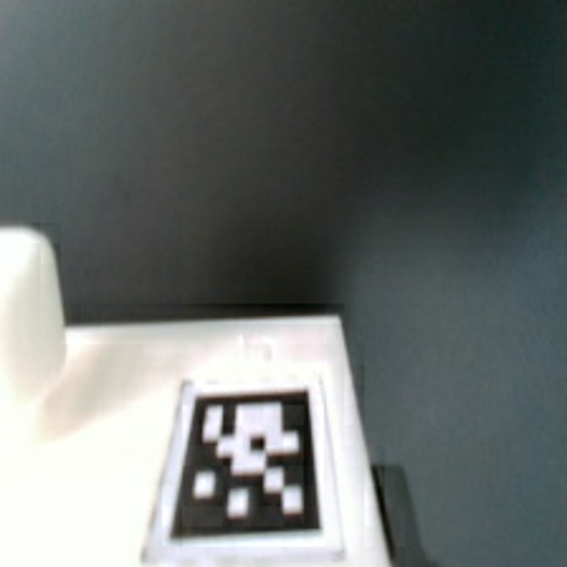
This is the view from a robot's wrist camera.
depth to the spot at (x=320, y=120) (inches) ... 3.8
distance the spot at (x=302, y=236) to the spot at (x=320, y=120) (inches) ... 0.7
sensor-to-spot at (x=378, y=193) distance (inches) ... 3.9
camera-to-spot at (x=408, y=315) distance (inches) ... 4.1
the spot at (x=337, y=44) distance from viewpoint (inches) ... 3.6
the spot at (x=302, y=236) distance from lens (inches) ... 4.0
